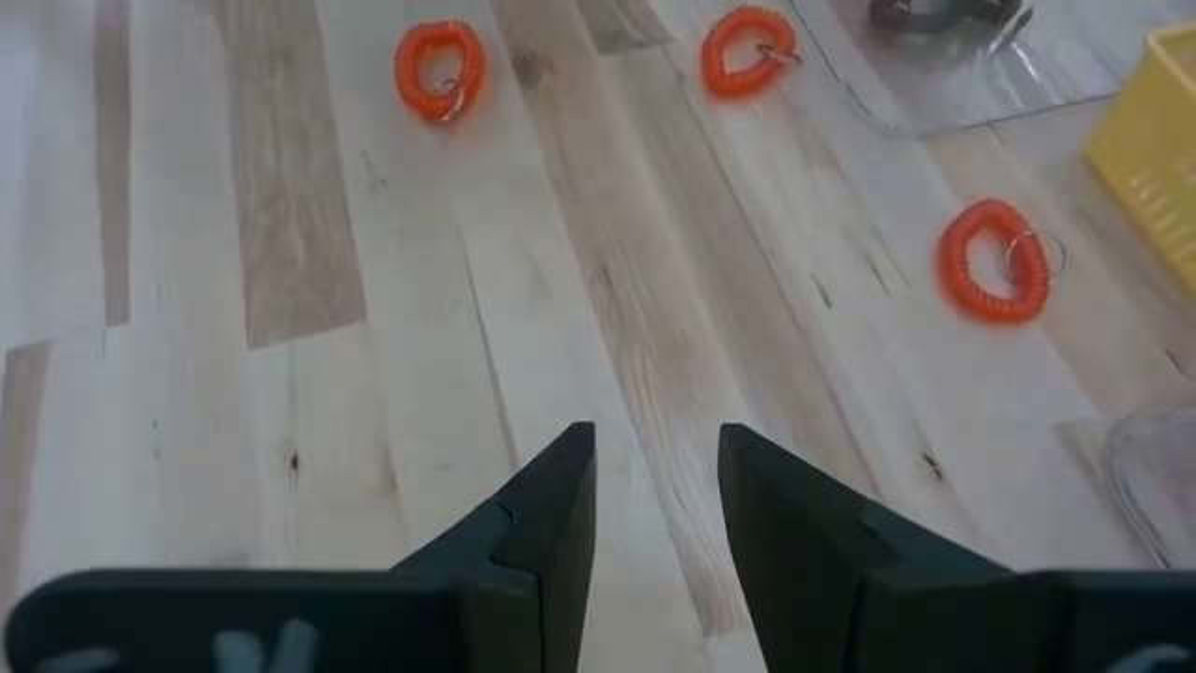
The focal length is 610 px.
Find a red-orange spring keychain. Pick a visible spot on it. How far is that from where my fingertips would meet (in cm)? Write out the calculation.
Where the fingertips would meet: pixel (658, 443), depth ≈ 10.9 cm
Red-orange spring keychain: pixel (441, 103), depth ≈ 28.0 cm
Forward = object depth - fingertip depth = 28.0 - 10.9 = 17.1 cm
Right of the fingertips ≈ -8.4 cm
Down from the fingertips ≈ -12.8 cm
Straight-line distance = sqrt(forward^2 + right^2 + down^2) = sqrt(17.1^2 + (-8.4)^2 + (-12.8)^2) = 23.0 cm
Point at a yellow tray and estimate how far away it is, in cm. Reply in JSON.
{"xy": [1140, 152], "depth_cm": 25.5}
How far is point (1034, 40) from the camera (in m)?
0.318
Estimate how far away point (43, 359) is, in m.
0.229
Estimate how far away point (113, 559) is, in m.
0.202
